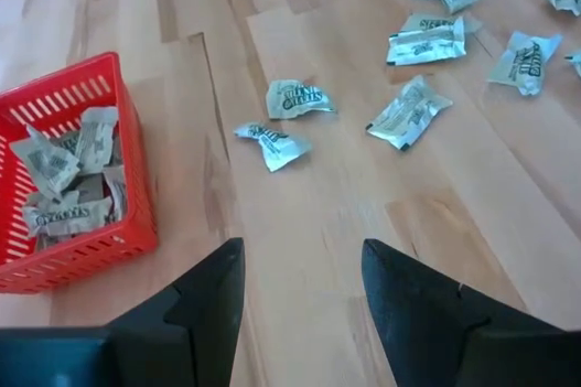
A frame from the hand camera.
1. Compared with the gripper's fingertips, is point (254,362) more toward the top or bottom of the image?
bottom
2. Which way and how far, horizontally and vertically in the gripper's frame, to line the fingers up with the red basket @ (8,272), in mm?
left by 143 mm, down by 44 mm
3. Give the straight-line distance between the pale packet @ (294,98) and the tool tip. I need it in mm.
179 mm
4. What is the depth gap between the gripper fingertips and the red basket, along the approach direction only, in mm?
56 mm
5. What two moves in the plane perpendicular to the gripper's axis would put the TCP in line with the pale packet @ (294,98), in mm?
right by 6 mm, up by 30 mm
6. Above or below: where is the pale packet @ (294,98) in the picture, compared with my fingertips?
above
